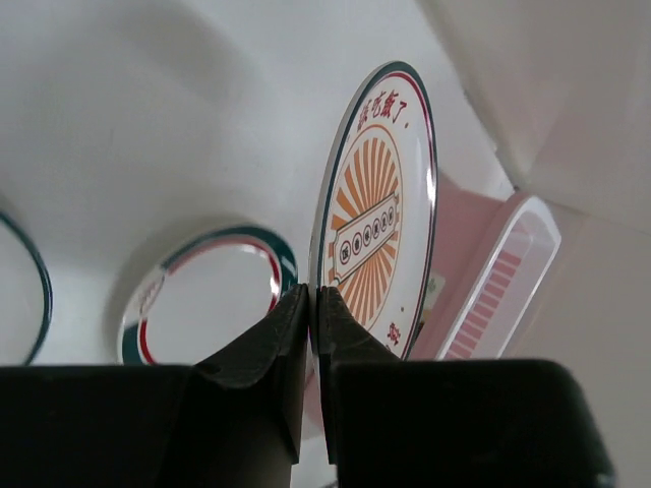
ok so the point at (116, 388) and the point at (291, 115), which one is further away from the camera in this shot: The point at (291, 115).
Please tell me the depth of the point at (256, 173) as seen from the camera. About 13.3 inches.
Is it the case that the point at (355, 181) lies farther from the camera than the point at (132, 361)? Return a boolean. False
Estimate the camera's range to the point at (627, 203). About 25.5 inches.
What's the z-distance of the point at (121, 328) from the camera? About 11.9 inches.
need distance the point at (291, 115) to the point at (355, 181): About 7.4 inches.
